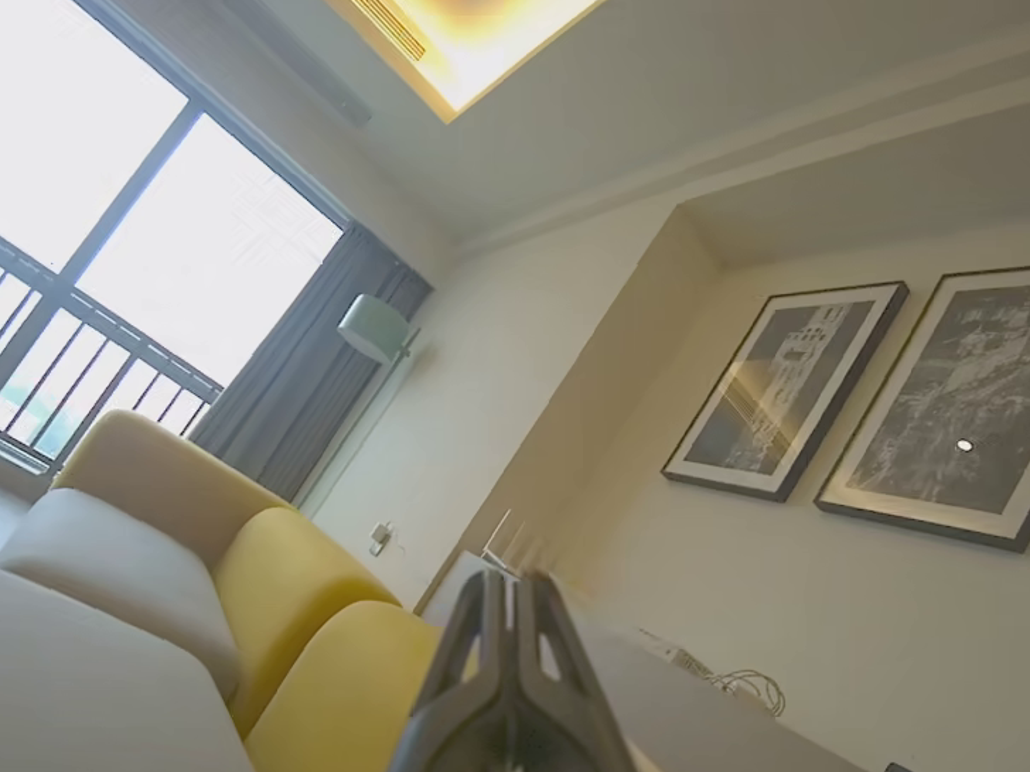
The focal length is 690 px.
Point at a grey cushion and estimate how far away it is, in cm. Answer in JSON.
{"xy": [85, 549], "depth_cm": 166.5}
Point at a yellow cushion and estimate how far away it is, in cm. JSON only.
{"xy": [293, 577], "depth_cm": 178.9}
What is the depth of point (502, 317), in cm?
258.5
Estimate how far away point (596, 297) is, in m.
2.112
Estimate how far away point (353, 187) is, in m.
3.200
